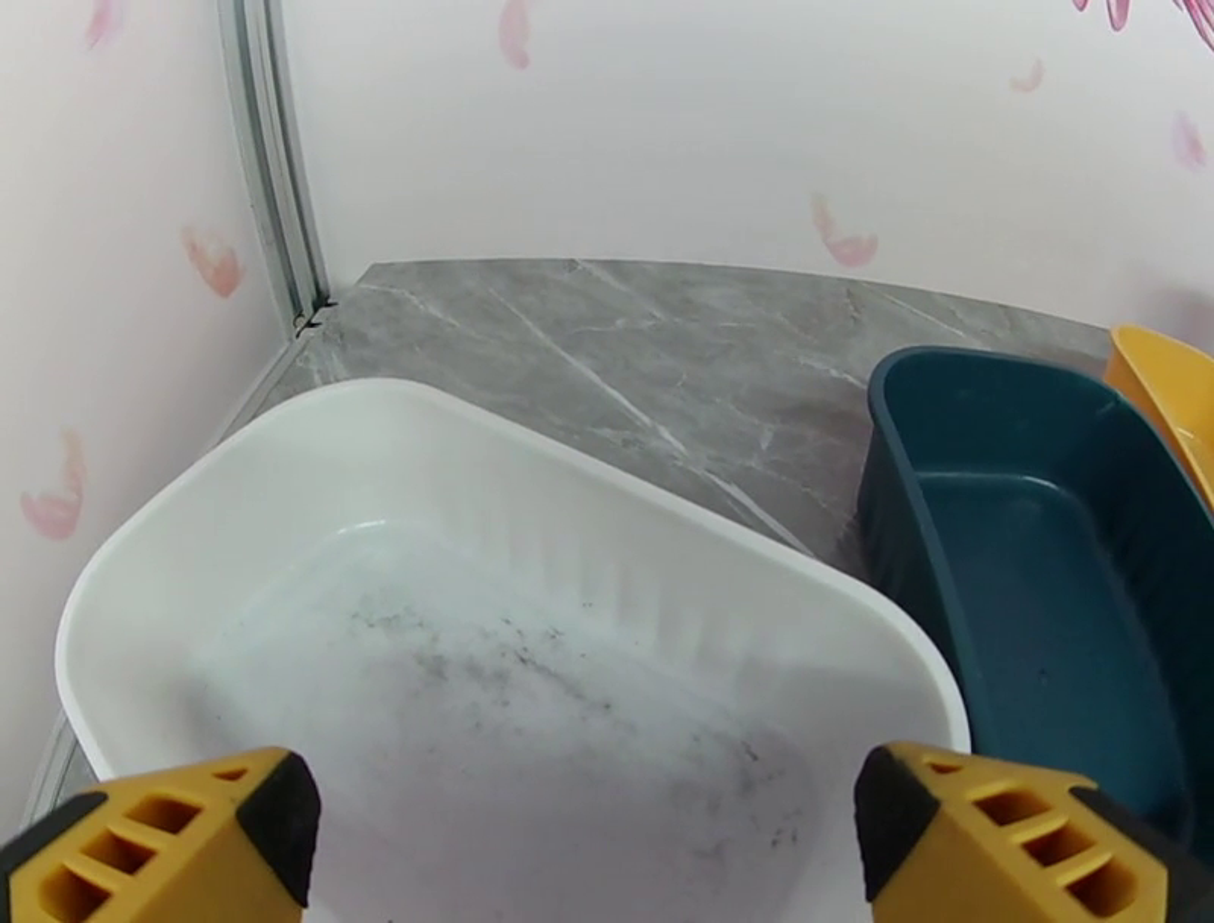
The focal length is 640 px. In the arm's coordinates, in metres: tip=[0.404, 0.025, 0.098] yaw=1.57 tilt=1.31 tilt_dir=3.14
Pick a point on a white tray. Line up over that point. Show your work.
White tray: at (566, 697)
Where the gripper would land: (603, 887)
Error right in the picture: about -0.011 m
Error up in the picture: about 0.064 m
Picture right, in the arm's axes = (cos(yaw), sin(yaw)) = (cos(1.57), sin(1.57)) = (0.001, 1.000)
Picture up, in the arm's axes = (-sin(yaw), cos(yaw)) = (-1.000, 0.001)
Move = error right * picture right + error up * picture up = -0.011 * (0.001, 1.000) + 0.064 * (-1.000, 0.001) = (-0.064, -0.011) m
Goal = tip + move = (0.404, 0.025) + (-0.064, -0.011) = (0.340, 0.014) m
Distance to move = sqrt((-0.064)^2 + (-0.011)^2) = 0.065 m
Lined up before moving (within 0.02 m)? 0.065 >= 0.02, so no
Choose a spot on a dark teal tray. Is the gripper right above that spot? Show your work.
Dark teal tray: at (1034, 524)
Where the gripper would land: (603, 887)
Error right in the picture: about 0.204 m
Error up in the picture: about 0.127 m
Picture right, in the arm's axes = (cos(yaw), sin(yaw)) = (cos(1.57), sin(1.57)) = (0.001, 1.000)
Picture up, in the arm's axes = (-sin(yaw), cos(yaw)) = (-1.000, 0.001)
Move = error right * picture right + error up * picture up = 0.204 * (0.001, 1.000) + 0.127 * (-1.000, 0.001) = (-0.127, 0.204) m
Goal = tip + move = (0.404, 0.025) + (-0.127, 0.204) = (0.277, 0.229) m
Distance to move = sqrt((-0.127)^2 + 0.204^2) = 0.240 m
Lined up (within 0.02 m)? 0.240 >= 0.02, so no
